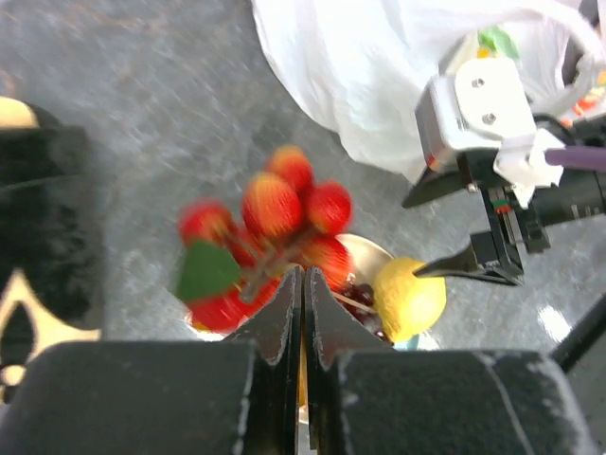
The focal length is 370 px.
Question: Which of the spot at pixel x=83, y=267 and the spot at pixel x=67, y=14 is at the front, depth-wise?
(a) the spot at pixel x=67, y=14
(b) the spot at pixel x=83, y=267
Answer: (b)

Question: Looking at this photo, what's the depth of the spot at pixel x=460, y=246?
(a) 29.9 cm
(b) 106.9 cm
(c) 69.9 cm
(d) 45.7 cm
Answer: (d)

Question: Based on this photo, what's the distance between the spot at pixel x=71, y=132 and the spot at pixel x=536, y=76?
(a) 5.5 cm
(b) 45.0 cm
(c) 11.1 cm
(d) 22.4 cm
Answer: (b)

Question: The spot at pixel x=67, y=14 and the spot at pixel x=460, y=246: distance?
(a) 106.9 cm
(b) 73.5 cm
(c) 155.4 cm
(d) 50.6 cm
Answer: (d)

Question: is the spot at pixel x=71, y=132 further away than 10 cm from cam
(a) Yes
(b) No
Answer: (a)

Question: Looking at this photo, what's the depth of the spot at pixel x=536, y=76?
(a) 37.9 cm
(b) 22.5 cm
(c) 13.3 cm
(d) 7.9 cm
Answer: (a)

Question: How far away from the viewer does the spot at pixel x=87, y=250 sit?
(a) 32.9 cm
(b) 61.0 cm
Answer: (a)

